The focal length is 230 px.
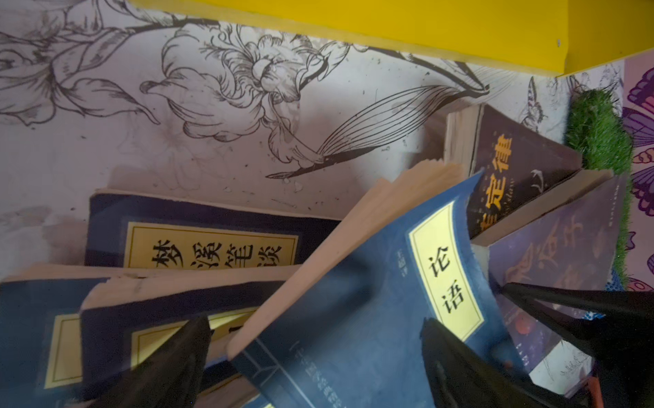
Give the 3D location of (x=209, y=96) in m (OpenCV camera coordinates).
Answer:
(-0.072, -0.061, 0.136)

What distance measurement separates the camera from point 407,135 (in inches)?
8.49

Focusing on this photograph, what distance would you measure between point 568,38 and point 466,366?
1.528 feet

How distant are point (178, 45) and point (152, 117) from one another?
0.043 meters

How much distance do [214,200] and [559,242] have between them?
0.301m

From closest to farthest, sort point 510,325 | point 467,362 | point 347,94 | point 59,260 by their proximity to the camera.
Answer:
1. point 467,362
2. point 59,260
3. point 347,94
4. point 510,325

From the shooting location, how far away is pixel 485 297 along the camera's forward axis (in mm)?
157

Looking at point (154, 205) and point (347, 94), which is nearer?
point (154, 205)

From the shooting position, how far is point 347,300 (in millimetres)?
103

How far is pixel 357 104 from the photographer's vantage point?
0.615 feet

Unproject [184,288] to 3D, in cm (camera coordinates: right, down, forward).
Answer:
(-6.3, 3.4, 9.8)

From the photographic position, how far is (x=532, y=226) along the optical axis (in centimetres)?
20.0

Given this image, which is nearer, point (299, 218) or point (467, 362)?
point (467, 362)

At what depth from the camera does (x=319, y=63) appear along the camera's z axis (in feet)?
0.557

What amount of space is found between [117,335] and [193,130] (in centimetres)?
10.0

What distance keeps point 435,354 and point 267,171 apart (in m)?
0.127

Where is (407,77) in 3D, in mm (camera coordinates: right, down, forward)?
(72, -108, 212)

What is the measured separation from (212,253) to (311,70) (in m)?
0.135

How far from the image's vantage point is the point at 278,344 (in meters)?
0.090

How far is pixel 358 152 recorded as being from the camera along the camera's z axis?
0.623ft

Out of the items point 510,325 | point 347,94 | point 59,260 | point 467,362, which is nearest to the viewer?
point 467,362

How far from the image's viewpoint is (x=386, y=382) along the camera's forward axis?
12.1 cm

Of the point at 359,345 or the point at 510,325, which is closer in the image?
the point at 359,345
